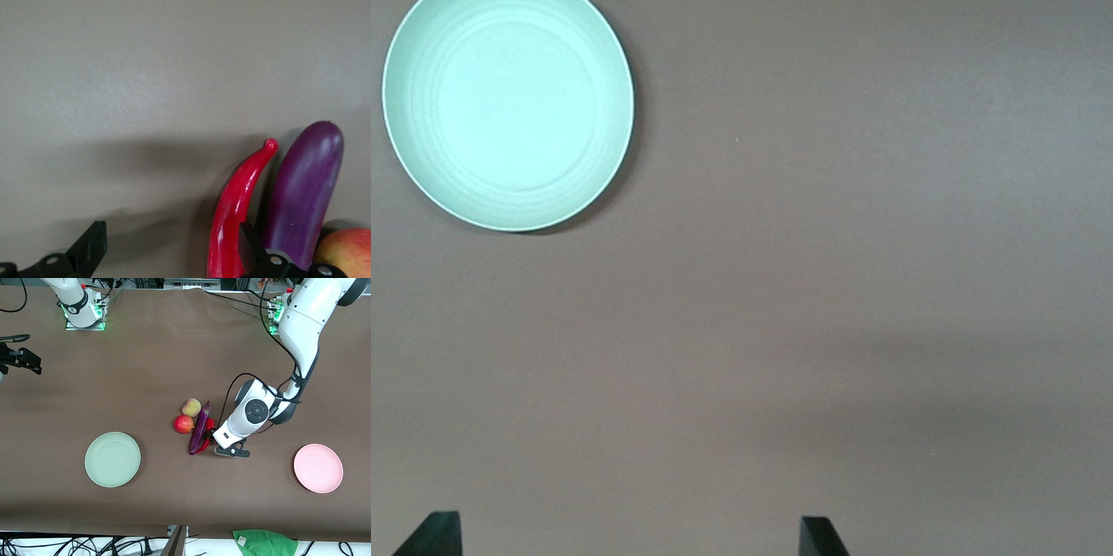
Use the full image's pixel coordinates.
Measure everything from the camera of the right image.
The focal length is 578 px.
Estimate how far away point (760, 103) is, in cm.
53.1
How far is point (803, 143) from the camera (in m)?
0.54
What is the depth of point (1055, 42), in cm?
51.4
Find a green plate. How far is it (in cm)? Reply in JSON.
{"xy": [508, 99], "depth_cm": 53.4}
